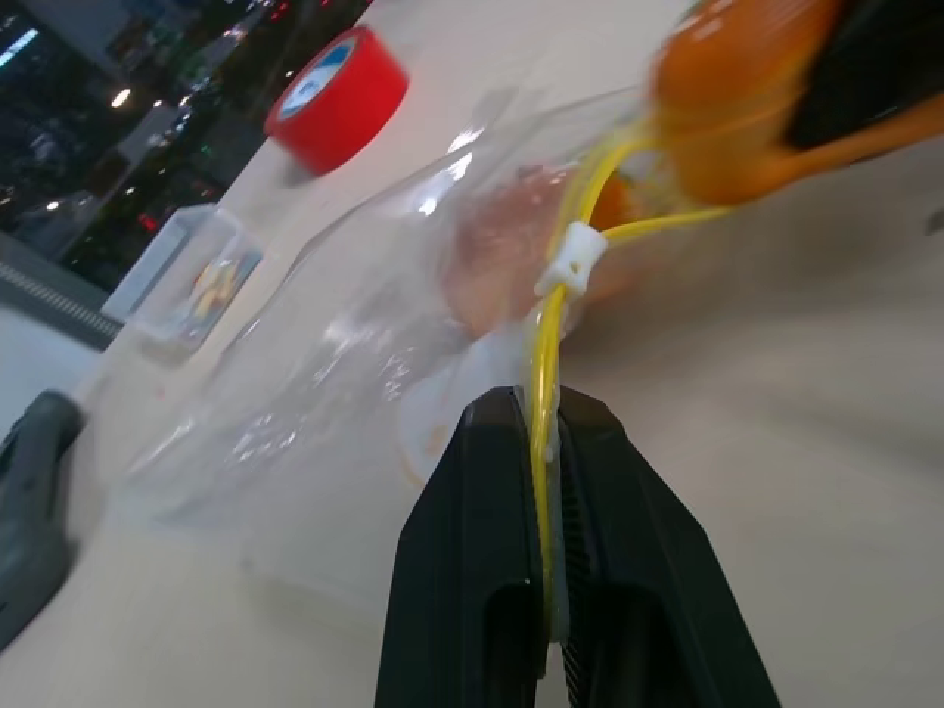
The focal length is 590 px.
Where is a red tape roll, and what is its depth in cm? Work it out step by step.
Location: (339, 102)
Edge pixels: (290, 151), (389, 52)
Size in the image = √((389 − 290)² + (151 − 52)²) = 140 px
Actual size ≈ 10.0 cm
Distance from the camera = focal length × actual size / size in the image = 590 × 10.0 / 140 = 42.1 cm
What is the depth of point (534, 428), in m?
0.079
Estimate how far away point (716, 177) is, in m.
0.117
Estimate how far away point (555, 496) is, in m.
0.075
